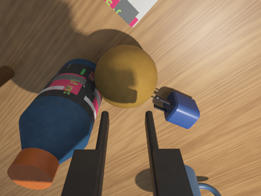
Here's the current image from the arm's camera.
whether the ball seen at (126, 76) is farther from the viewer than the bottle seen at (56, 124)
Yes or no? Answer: yes
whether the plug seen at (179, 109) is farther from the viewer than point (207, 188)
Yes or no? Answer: no
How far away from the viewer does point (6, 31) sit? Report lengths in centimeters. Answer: 20.3 cm
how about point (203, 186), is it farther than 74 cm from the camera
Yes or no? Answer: no
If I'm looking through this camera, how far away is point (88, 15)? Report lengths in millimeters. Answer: 189 mm
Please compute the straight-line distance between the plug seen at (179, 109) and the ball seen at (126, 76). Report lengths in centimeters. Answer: 8.5 cm
